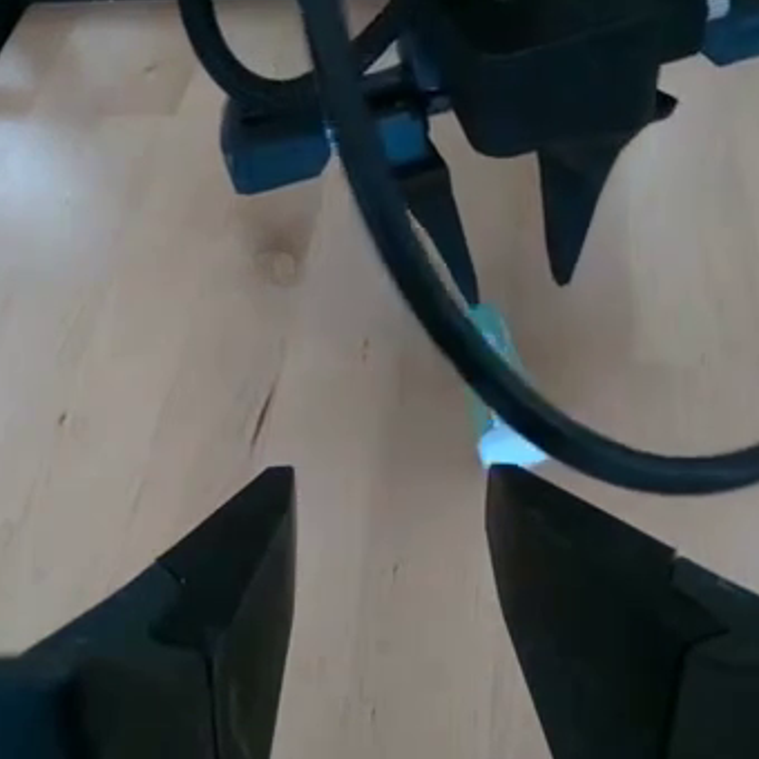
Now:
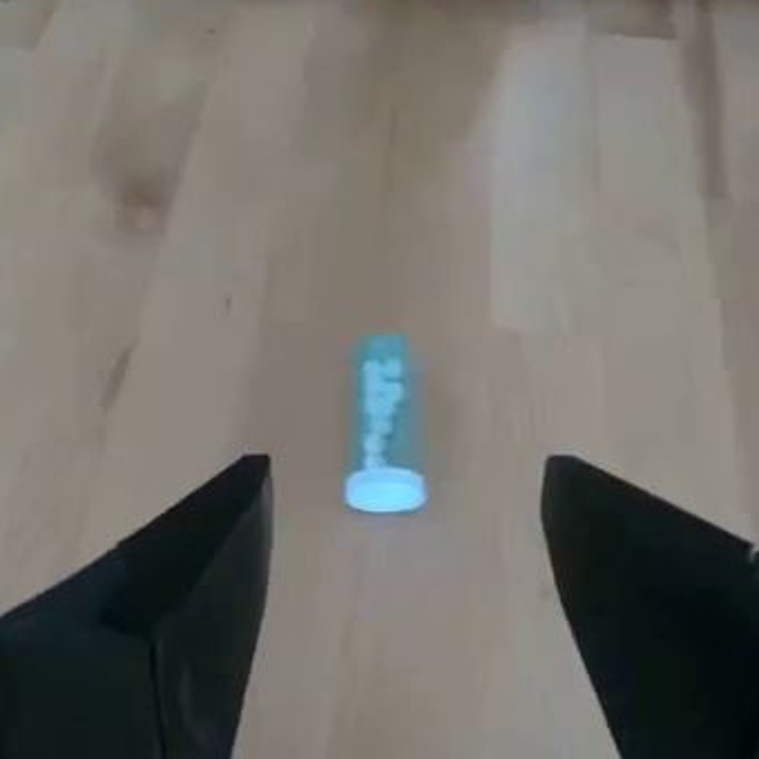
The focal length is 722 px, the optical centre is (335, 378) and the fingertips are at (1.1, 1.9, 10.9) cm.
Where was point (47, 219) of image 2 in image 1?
[192, 271]
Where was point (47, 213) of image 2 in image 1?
[192, 265]
